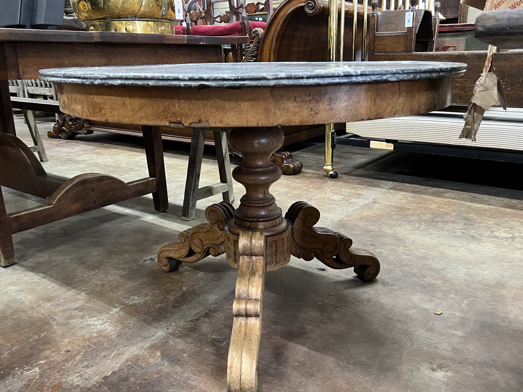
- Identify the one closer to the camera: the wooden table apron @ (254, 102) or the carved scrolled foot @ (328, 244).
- the wooden table apron
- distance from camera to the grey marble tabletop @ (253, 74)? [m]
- around 1.270 metres
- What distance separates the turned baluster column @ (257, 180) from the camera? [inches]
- around 69.0 inches
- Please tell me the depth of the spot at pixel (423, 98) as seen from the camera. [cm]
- around 138.7 centimetres
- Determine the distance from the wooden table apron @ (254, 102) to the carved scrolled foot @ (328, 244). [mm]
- around 757 millimetres
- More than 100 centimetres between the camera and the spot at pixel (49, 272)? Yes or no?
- yes
